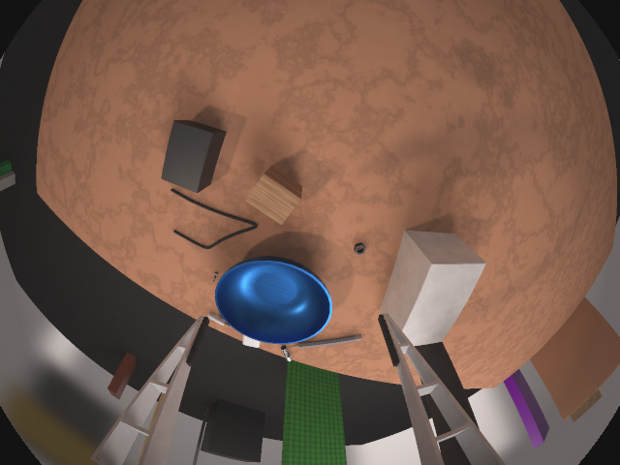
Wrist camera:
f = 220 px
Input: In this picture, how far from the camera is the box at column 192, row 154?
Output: Roughly 19 centimetres from the viewpoint.
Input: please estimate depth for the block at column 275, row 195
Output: The camera is 19 centimetres from the block at column 275, row 195.
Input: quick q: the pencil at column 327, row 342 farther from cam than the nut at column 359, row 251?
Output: yes
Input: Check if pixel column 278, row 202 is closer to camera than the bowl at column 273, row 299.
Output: yes
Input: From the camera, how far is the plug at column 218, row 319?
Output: I'd say 32 centimetres.
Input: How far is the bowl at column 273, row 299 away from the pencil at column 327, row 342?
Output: 13 centimetres or so.
